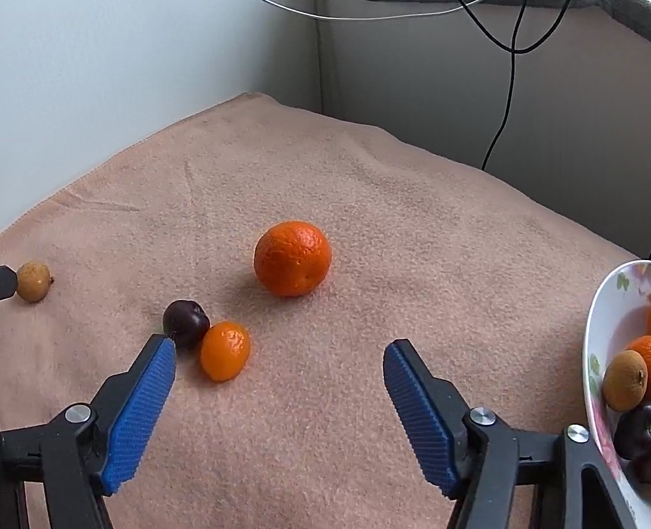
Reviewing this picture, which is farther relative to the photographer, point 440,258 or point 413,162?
point 413,162

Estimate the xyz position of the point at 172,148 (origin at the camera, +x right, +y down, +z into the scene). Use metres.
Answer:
(-0.141, -0.109, 0.304)

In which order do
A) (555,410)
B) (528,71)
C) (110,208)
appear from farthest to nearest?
(528,71) > (110,208) > (555,410)

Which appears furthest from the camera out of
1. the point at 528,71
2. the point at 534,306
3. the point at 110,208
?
the point at 528,71

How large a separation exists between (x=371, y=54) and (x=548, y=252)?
333 millimetres

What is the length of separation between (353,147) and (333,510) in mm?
259

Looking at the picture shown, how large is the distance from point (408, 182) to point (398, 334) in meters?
0.127

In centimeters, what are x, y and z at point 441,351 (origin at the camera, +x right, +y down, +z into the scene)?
(5.8, 4.3, 16.9)

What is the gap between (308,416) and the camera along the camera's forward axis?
15.0cm

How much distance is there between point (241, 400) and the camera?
0.154 m

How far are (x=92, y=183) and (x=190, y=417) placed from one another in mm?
240

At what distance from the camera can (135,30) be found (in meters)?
0.239

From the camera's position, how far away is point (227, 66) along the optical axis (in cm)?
34.5

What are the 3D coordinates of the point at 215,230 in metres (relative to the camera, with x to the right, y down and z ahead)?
(-0.072, -0.022, 0.230)

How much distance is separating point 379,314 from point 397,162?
144mm

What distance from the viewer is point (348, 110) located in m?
0.484

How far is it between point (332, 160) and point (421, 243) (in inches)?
4.27

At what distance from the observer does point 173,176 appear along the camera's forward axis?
0.276m

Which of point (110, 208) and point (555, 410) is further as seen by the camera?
point (110, 208)

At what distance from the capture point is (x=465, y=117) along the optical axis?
37.4 cm

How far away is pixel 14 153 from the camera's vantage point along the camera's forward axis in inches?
7.97

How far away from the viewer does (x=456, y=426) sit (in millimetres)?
73

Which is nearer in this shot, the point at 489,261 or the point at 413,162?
the point at 489,261
